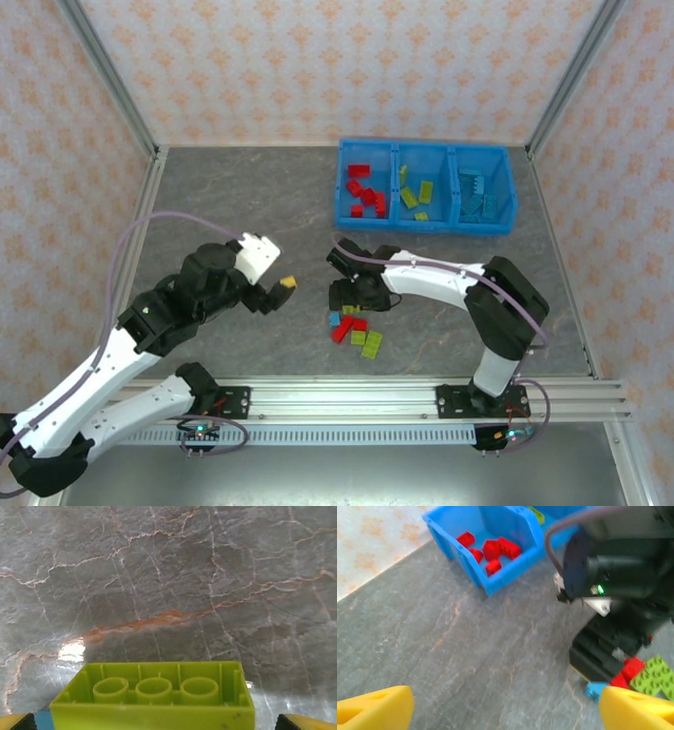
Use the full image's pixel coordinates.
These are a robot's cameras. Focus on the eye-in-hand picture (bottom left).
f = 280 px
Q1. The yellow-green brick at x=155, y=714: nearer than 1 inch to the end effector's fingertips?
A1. Yes.

